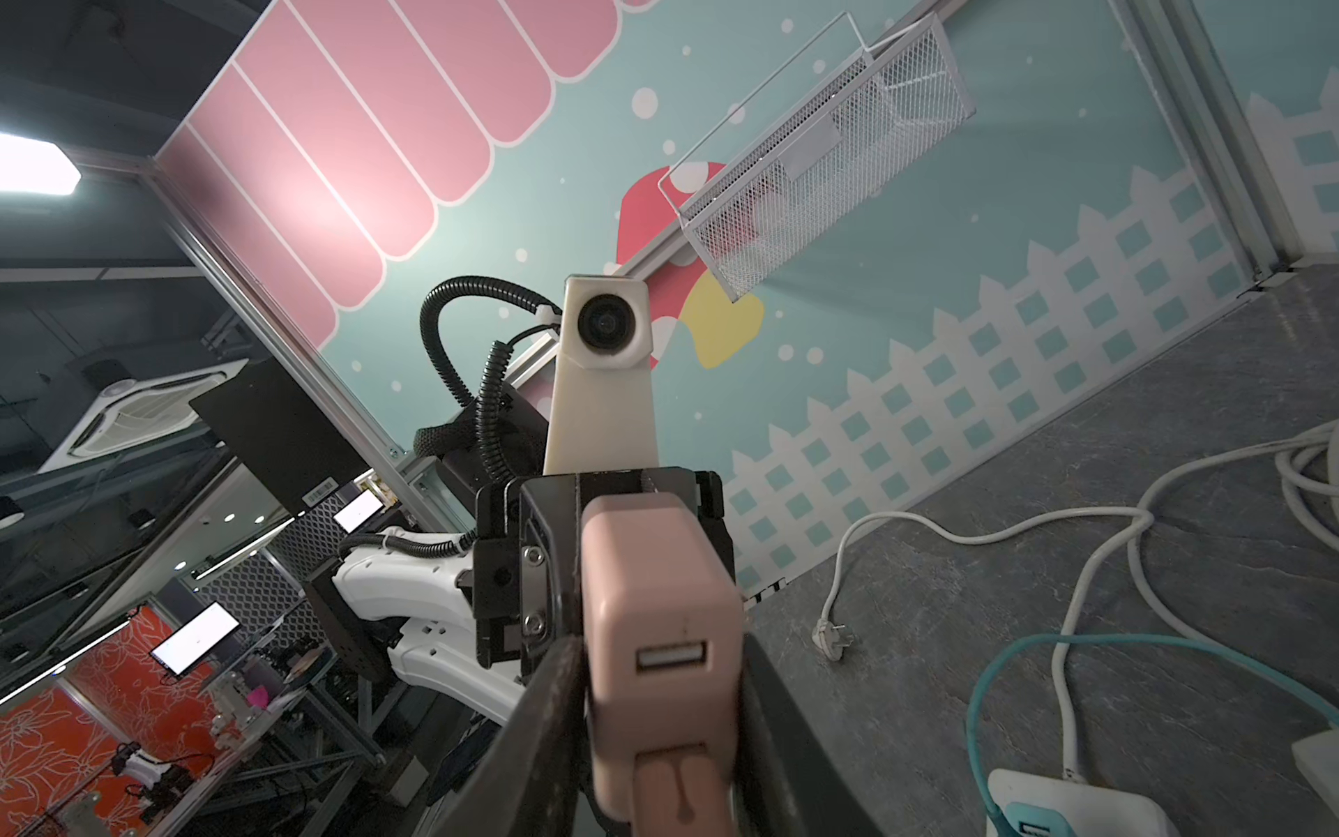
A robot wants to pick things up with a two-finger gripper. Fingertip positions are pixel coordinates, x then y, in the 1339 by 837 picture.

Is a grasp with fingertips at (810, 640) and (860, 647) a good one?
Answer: Yes

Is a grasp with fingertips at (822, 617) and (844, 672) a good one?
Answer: Yes

